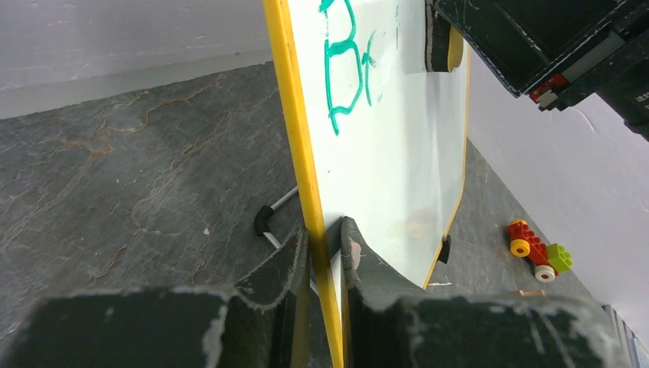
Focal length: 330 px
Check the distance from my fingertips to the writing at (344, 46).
about 7.6 cm
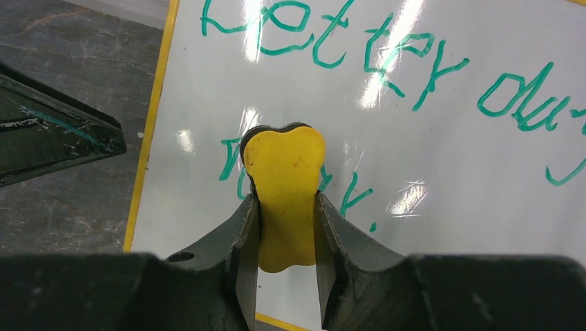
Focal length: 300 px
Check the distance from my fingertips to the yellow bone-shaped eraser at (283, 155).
about 2.9 cm
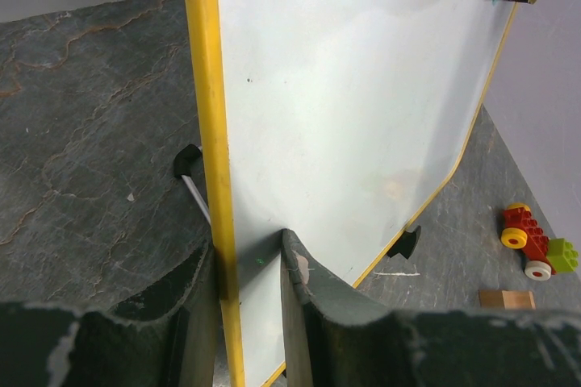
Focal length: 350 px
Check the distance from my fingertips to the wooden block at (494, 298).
about 37.8 cm
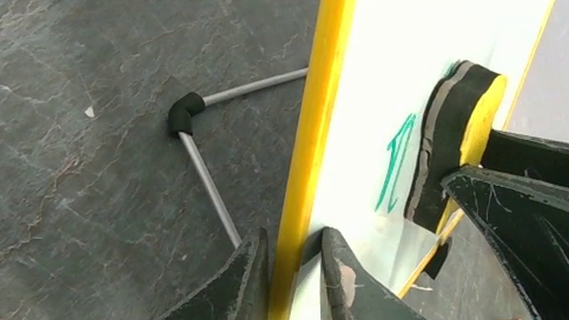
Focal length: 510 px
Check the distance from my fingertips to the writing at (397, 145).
about 5.1 cm
